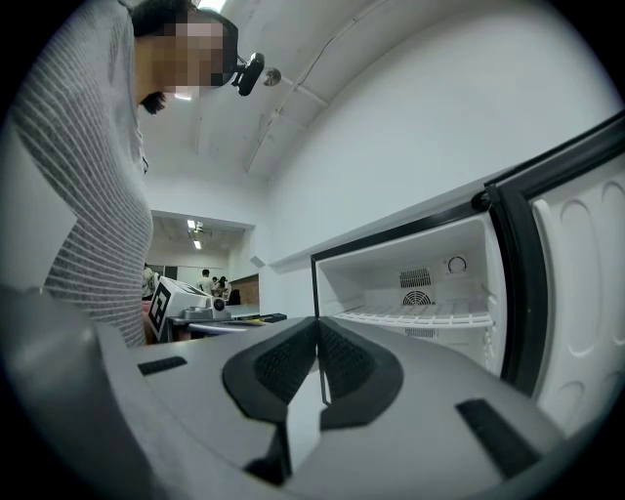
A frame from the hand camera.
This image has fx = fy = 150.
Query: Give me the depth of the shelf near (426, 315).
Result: 24.8 cm
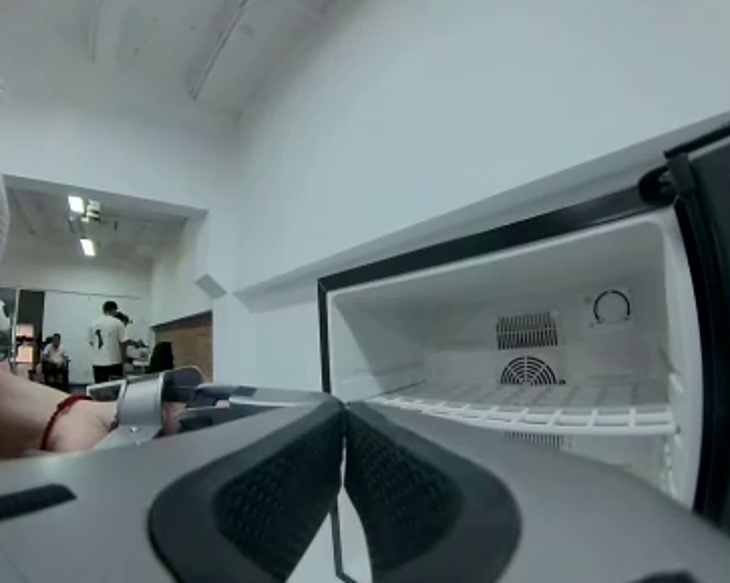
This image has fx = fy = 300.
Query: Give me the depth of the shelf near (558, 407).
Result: 28.6 cm
